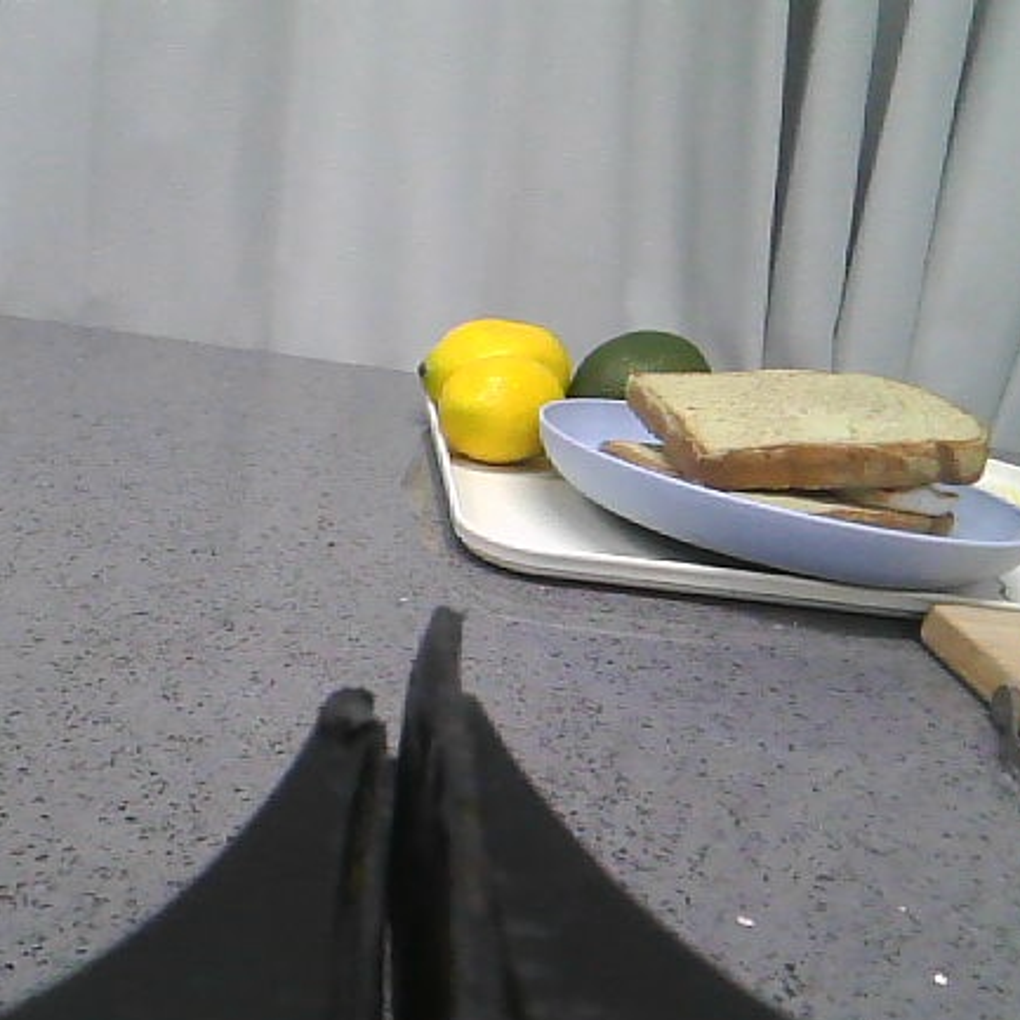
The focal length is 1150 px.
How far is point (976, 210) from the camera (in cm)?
78.3
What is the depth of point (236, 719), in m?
0.322
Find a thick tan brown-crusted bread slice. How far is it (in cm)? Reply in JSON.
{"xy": [780, 429], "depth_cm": 50.3}
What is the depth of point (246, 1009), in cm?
6.3
